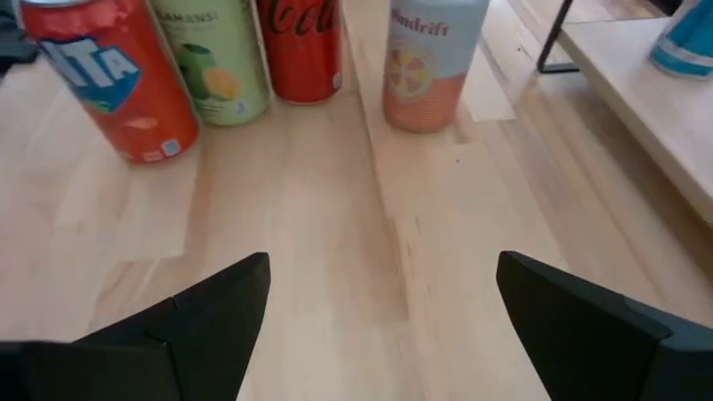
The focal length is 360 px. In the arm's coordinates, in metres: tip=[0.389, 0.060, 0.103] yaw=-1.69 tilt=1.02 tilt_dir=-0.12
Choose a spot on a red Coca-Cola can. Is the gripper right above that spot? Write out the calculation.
Red Coca-Cola can: pixel (301, 22)
Spot straight below the gripper: (371, 364)
Error right in the image ~ -0.048 m
Error up in the image ~ 0.209 m
Image right, in the arm's axes = (cos(yaw), sin(yaw)) = (cos(-1.69), sin(-1.69)) = (-0.119, -0.993)
Image up, in the arm's axes = (-sin(yaw), cos(yaw)) = (0.993, -0.119)
Move = error right * image right + error up * image up = -0.048 * (-0.119, -0.993) + 0.209 * (0.993, -0.119) = (0.213, 0.023) m
New position = tip + move = (0.389, 0.060) + (0.213, 0.023) = (0.602, 0.083) m
Distance to move = sqrt(0.213**2 + 0.023**2) = 0.214 m
Lined up (within 0.02 m)? 0.214 >= 0.02, so no
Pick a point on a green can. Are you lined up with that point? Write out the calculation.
Green can: pixel (208, 26)
Spot straight below the gripper: (371, 364)
Error right in the image ~ -0.104 m
Error up in the image ~ 0.182 m
Image right, in the arm's axes = (cos(yaw), sin(yaw)) = (cos(-1.69), sin(-1.69)) = (-0.119, -0.993)
Image up, in the arm's axes = (-sin(yaw), cos(yaw)) = (0.993, -0.119)
Move = error right * image right + error up * image up = -0.104 * (-0.119, -0.993) + 0.182 * (0.993, -0.119) = (0.193, 0.082) m
New position = tip + move = (0.389, 0.060) + (0.193, 0.082) = (0.582, 0.142) m
Distance to move = sqrt(0.193**2 + 0.082**2) = 0.210 m
Lined up (within 0.02 m)? 0.210 >= 0.02, so no
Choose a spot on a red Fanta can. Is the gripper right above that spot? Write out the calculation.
Red Fanta can: pixel (97, 38)
Spot straight below the gripper: (371, 364)
Error right in the image ~ -0.152 m
Error up in the image ~ 0.140 m
Image right, in the arm's axes = (cos(yaw), sin(yaw)) = (cos(-1.69), sin(-1.69)) = (-0.119, -0.993)
Image up, in the arm's axes = (-sin(yaw), cos(yaw)) = (0.993, -0.119)
Move = error right * image right + error up * image up = -0.152 * (-0.119, -0.993) + 0.140 * (0.993, -0.119) = (0.157, 0.134) m
New position = tip + move = (0.389, 0.060) + (0.157, 0.134) = (0.546, 0.194) m
Distance to move = sqrt(0.157**2 + 0.134**2) = 0.206 m
Lined up (within 0.02 m)? 0.206 >= 0.02, so no
